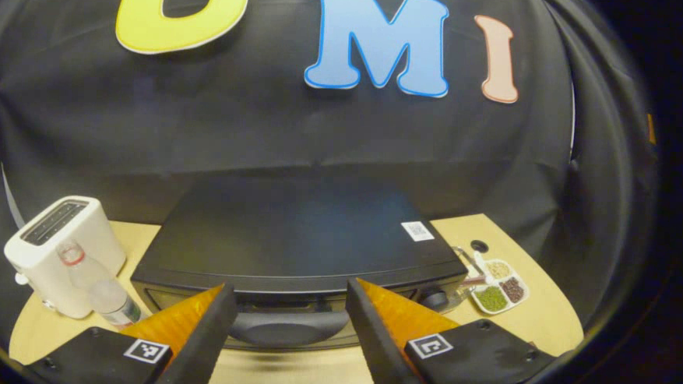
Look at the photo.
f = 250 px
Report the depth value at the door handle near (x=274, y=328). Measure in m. approx. 0.152 meters
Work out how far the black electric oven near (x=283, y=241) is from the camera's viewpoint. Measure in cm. approx. 25.0 centimeters
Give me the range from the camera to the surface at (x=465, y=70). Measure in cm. approx. 52.1 centimeters
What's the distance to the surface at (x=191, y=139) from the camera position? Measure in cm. approx. 41.5 centimeters
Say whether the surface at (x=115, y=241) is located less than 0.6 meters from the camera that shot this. yes
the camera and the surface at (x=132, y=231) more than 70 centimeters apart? no
